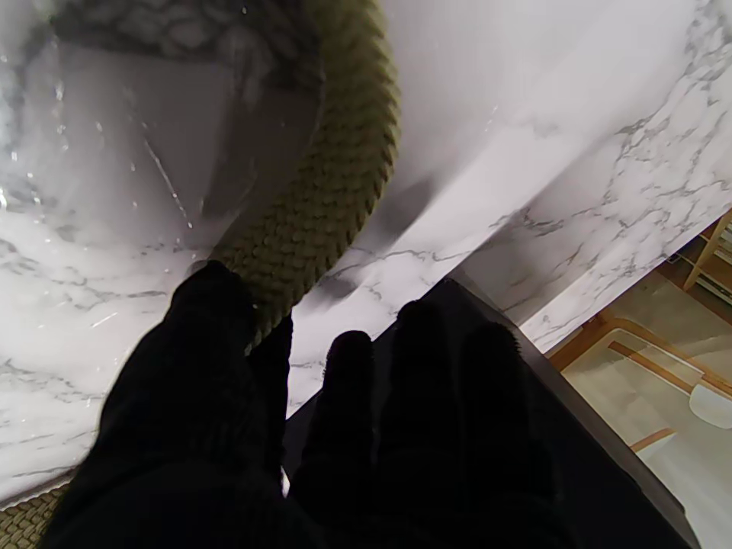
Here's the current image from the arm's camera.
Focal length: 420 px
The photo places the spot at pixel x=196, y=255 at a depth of 121 millimeters.
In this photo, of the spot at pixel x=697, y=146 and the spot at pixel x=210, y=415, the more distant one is the spot at pixel x=697, y=146.
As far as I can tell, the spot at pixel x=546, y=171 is 194 millimeters from the camera.
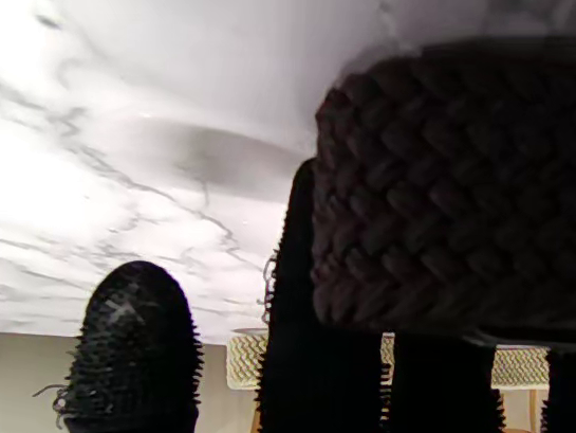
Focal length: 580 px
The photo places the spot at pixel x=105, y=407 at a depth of 106 millimeters.
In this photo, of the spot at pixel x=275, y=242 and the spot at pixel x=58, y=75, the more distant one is the spot at pixel x=275, y=242.
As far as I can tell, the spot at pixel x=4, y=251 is 209 millimeters from the camera.
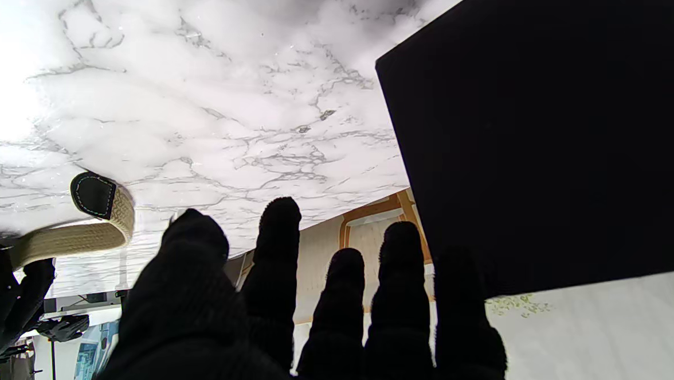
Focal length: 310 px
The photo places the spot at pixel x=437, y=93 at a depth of 168 millimeters.
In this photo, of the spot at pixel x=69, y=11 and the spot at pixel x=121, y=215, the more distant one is the spot at pixel x=121, y=215.
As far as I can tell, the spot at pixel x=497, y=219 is 146 millimeters from the camera.
